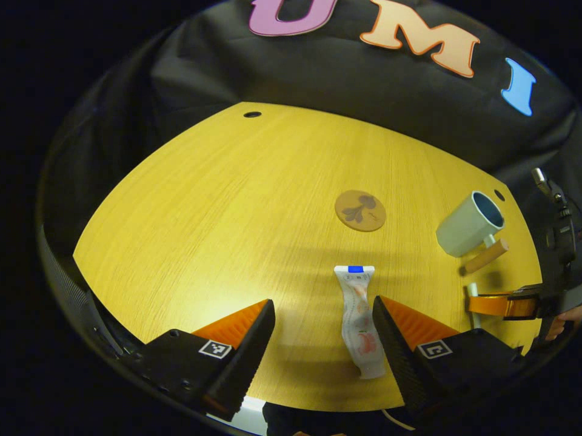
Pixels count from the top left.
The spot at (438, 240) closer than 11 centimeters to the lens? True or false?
false

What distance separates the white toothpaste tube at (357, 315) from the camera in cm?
~17.5 centimeters

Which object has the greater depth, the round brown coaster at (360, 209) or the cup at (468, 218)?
the round brown coaster

